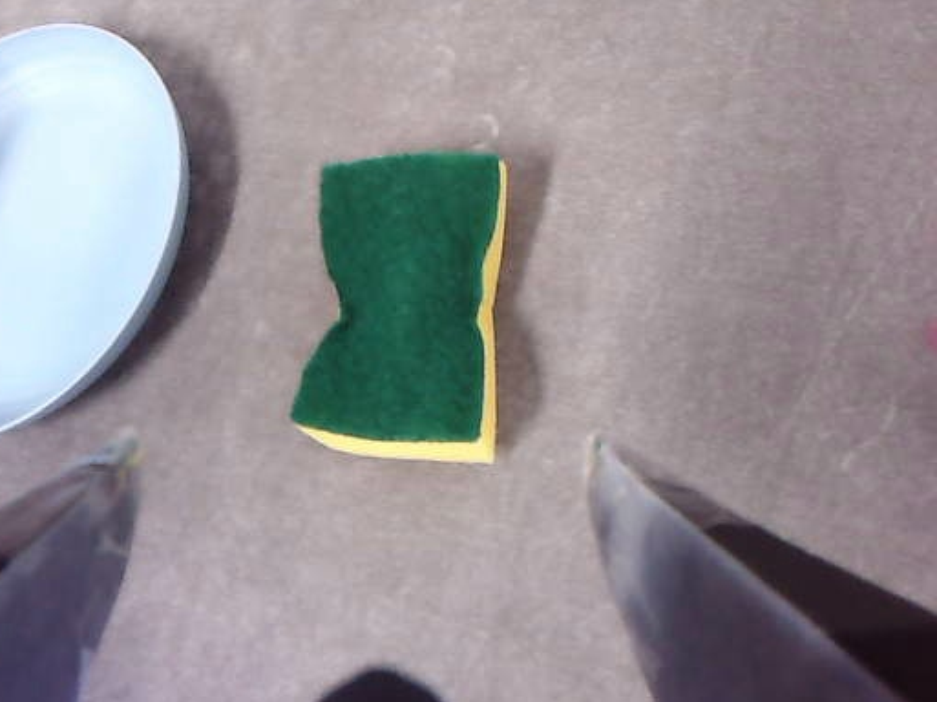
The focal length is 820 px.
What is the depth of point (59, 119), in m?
0.407
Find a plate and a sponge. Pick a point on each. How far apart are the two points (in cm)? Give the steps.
Plate: pixel (15, 227), depth ≈ 40.0 cm
Sponge: pixel (402, 309), depth ≈ 27.2 cm
Offset in the image plane ≈ 18.6 cm
Depth offset = 40.0 − 27.2 = 12.8 cm
Straight-line distance = √(offset in the image plane² + depth offset²) = √(18.6² + 12.8²) = 22.6 cm
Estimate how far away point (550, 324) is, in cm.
28.5
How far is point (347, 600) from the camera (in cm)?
28.6
